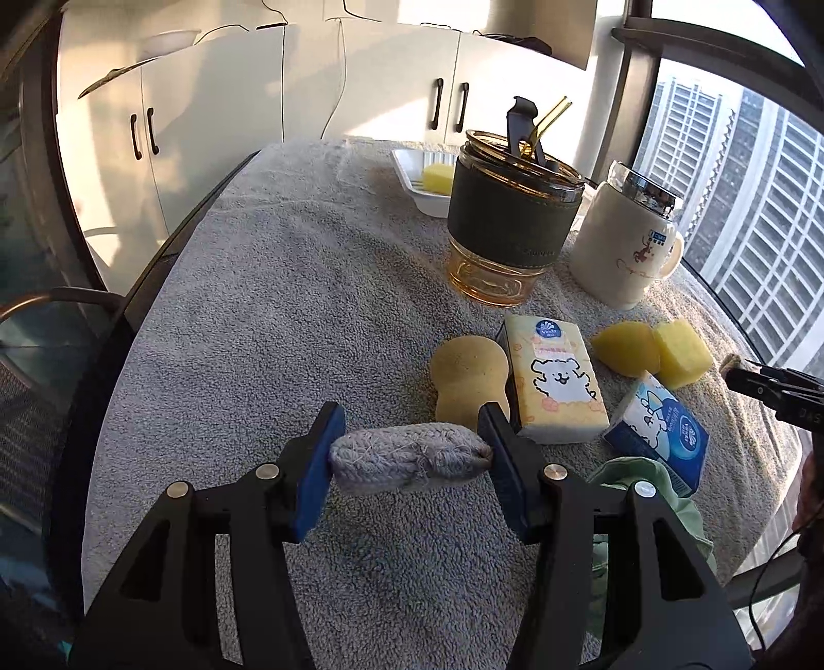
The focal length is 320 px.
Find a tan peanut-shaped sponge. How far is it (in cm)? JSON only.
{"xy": [466, 374], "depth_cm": 14.1}
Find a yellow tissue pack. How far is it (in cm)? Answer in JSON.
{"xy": [554, 382], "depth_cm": 15.1}
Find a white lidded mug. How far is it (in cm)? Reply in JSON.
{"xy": [626, 248], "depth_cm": 21.2}
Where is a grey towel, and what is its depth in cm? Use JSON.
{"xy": [289, 289], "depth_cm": 21.7}
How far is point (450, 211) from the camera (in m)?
0.207
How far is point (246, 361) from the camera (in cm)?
17.0
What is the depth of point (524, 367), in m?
0.157
